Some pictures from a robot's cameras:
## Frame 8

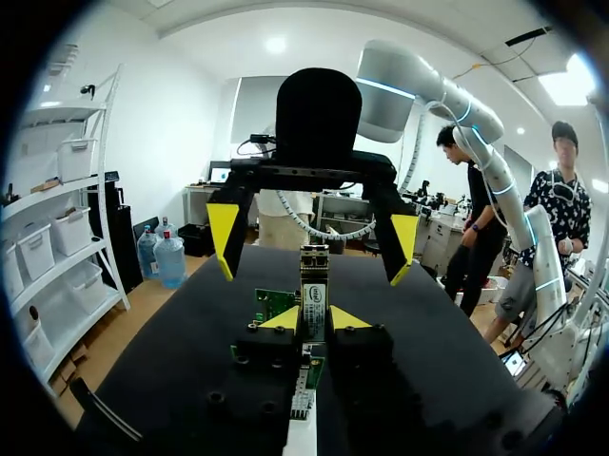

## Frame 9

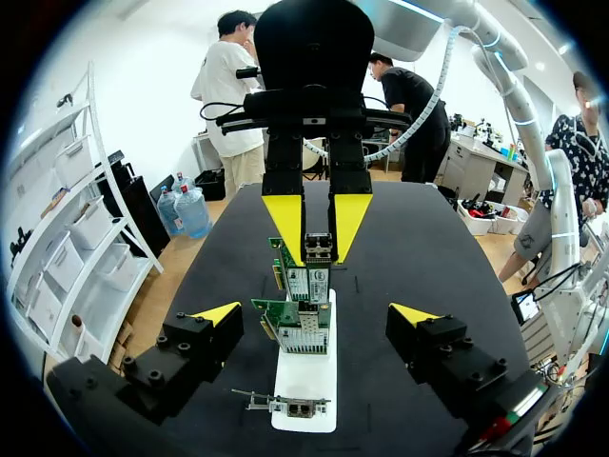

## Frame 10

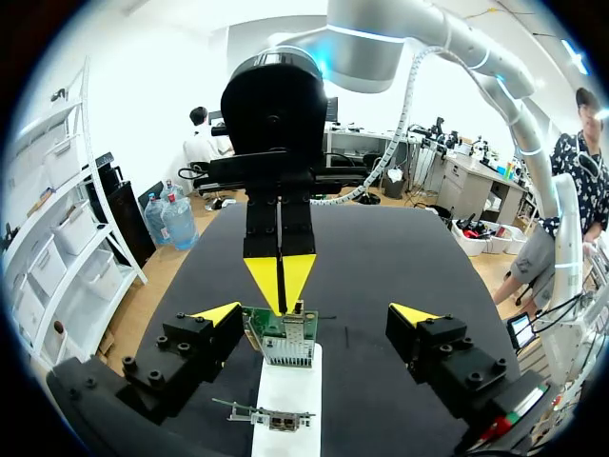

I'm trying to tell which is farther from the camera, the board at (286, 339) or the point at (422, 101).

The point at (422, 101).

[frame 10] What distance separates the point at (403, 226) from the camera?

507 mm.

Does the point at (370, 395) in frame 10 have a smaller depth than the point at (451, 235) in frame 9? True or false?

True.

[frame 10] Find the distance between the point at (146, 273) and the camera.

1239 mm.

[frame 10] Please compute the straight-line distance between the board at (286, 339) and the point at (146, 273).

1789 mm.

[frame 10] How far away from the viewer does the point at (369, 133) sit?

2118 mm.

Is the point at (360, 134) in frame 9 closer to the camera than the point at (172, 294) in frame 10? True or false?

True.

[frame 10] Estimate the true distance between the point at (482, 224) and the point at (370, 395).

2062 mm.

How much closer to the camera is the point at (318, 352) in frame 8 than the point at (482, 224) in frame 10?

1178 mm.

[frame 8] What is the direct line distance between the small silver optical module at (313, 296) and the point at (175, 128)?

2823 mm.

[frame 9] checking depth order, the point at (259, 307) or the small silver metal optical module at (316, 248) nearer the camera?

The small silver metal optical module at (316, 248).

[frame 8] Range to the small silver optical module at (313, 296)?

109 mm.

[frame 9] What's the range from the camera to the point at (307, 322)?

157 mm.

